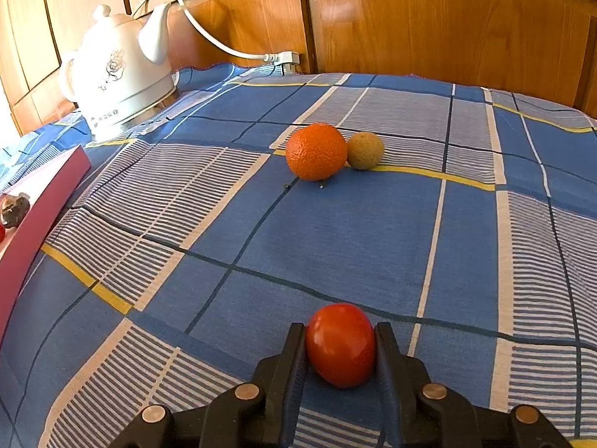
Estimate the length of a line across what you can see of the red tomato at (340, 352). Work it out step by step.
Real size ≈ 3.2 cm
Endpoints: (338, 303), (343, 389)
Size in the image = √((343 − 338)² + (389 − 303)²) = 86 px
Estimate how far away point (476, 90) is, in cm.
30.2
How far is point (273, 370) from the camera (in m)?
0.089
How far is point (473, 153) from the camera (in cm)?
21.5
